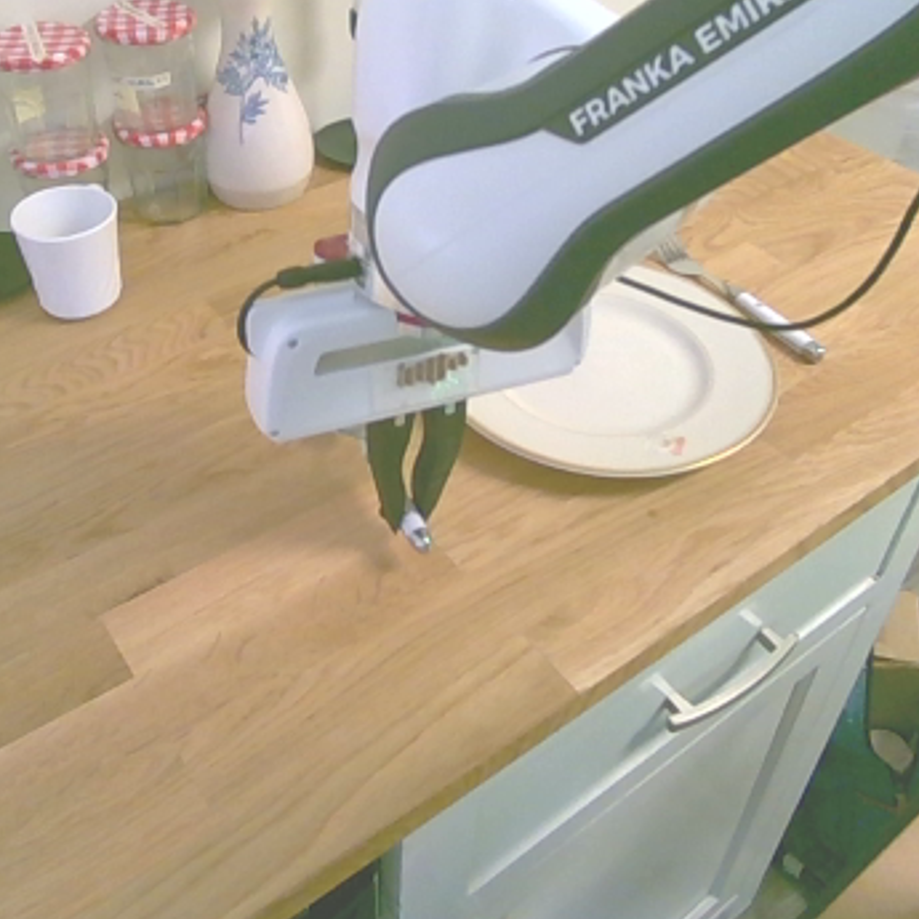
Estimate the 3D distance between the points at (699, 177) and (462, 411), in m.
0.300
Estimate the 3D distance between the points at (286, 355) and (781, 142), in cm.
28.1
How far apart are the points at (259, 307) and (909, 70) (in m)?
0.318
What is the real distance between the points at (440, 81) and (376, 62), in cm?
3.2
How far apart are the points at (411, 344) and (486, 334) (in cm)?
17.4
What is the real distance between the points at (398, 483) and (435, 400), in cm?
6.4
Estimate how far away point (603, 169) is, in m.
0.341
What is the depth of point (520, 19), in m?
0.446
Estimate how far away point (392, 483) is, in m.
0.618
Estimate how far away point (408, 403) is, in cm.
58.0
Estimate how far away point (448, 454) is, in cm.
62.2
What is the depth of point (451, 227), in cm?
37.1
